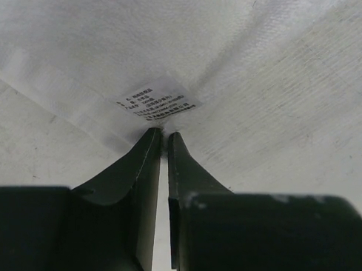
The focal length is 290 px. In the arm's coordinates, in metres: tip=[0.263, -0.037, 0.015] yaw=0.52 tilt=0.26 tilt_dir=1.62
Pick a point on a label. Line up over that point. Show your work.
Label: at (158, 103)
Going straight down, the gripper lands at: (162, 131)
Gap right in the image: about -0.001 m
Gap up in the image: about 0.018 m
Image right, in the arm's axes = (cos(yaw), sin(yaw)) = (cos(0.52), sin(0.52)) = (0.868, 0.497)
Image up, in the arm's axes = (-sin(yaw), cos(yaw)) = (-0.497, 0.868)
Move = gap right * image right + gap up * image up = -0.001 * (0.868, 0.497) + 0.018 * (-0.497, 0.868) = (-0.010, 0.015) m
Target = tip + move = (0.263, -0.037) + (-0.010, 0.015) = (0.253, -0.022) m
Length of the move = sqrt((-0.010)^2 + 0.015^2) = 0.018 m
Already lined up (within 0.02 m)? 0.018 < 0.02, so yes
